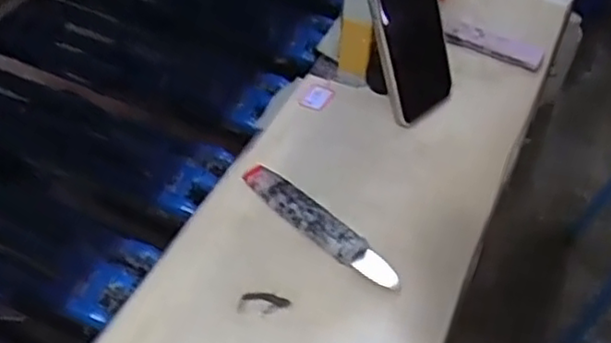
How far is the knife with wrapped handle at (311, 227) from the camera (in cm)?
54.9
